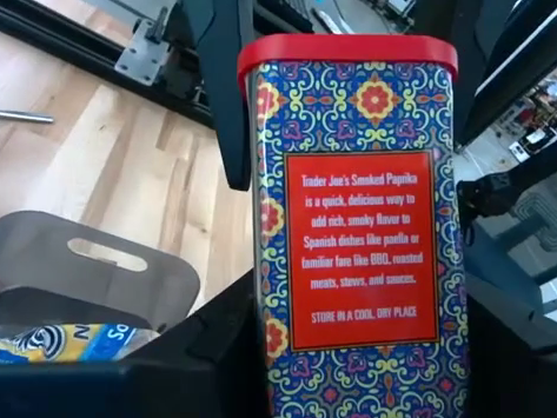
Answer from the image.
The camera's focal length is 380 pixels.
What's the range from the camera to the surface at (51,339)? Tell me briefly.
Depth: 20.3 centimeters.
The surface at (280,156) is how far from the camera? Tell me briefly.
7.3 centimeters or so.
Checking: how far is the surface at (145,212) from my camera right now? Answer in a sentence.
I'd estimate 43.1 centimeters.
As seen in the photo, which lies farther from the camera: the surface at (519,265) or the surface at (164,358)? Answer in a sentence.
The surface at (519,265) is farther.
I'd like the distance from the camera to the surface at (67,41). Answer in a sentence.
It's about 53.0 centimeters away.
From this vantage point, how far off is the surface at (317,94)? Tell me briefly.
Approximately 7.4 centimeters.
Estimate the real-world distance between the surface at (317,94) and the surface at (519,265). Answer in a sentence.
That's roughly 217.0 centimeters.
